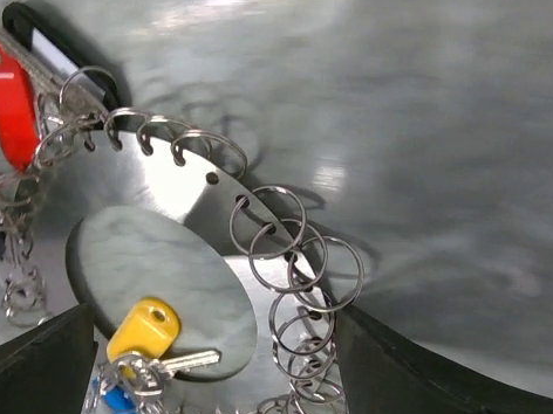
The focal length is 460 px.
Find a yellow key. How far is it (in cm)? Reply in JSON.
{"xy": [148, 330], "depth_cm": 19.3}
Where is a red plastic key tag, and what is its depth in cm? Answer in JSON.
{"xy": [5, 84], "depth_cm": 15.4}
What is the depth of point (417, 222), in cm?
12.3
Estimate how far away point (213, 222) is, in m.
0.151
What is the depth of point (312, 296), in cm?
15.1
